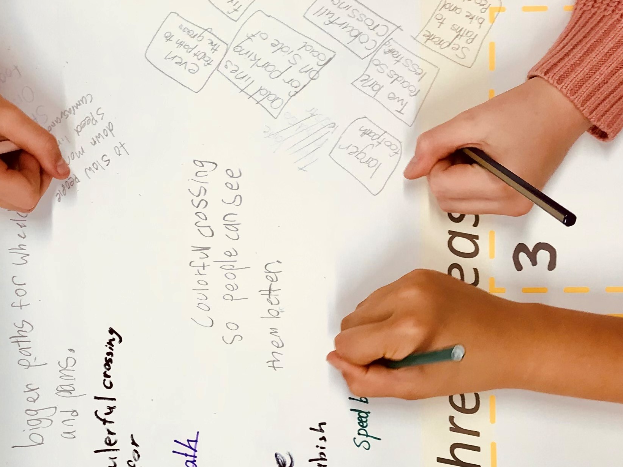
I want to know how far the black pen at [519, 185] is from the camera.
~63.2 cm
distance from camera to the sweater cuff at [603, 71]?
~65.3 cm
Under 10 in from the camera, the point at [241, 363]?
No
